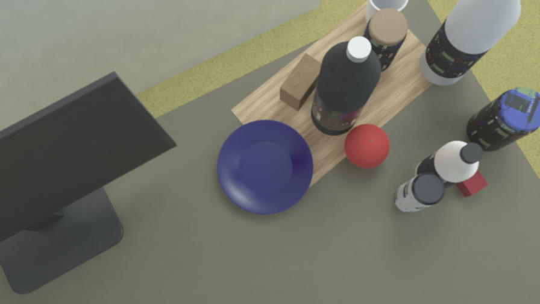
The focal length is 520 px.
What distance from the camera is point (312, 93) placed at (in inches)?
39.01

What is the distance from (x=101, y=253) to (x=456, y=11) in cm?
72.9

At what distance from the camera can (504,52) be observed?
1692mm

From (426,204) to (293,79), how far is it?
315 millimetres

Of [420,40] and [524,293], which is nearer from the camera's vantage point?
[524,293]

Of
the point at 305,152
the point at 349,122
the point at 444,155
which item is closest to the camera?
the point at 444,155

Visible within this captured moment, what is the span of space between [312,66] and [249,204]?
0.27m

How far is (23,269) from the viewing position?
92.2 cm

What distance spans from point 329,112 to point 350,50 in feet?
0.59

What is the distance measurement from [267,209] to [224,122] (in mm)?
187

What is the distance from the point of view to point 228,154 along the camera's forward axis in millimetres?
955

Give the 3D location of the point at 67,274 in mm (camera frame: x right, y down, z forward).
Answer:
(-365, 220, 929)

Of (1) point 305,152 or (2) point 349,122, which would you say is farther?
(1) point 305,152

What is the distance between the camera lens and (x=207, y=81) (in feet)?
5.53

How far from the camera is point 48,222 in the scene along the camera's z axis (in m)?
0.92

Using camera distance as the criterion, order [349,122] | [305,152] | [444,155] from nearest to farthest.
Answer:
[444,155], [349,122], [305,152]

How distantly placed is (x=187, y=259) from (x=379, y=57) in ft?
1.64

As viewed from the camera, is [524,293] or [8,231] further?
[524,293]

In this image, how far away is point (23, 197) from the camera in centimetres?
71.9

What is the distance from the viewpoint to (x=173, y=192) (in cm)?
95.7

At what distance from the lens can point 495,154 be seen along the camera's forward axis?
3.161 feet

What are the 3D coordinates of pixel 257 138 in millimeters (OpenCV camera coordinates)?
(-24, -25, 967)

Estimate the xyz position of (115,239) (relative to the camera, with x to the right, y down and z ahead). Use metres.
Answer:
(-0.279, 0.157, 0.931)
